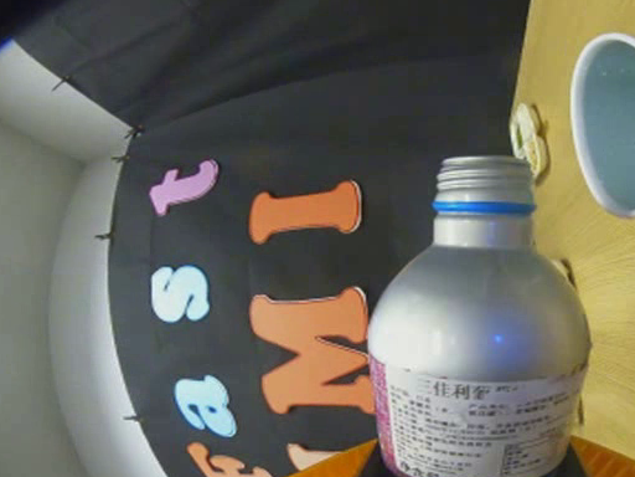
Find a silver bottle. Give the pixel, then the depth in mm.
(476, 347), 81 millimetres

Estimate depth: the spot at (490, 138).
around 801 millimetres

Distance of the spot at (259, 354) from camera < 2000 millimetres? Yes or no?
yes

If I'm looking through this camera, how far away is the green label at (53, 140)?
not in the image

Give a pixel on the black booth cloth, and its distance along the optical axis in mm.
(300, 85), 972 millimetres

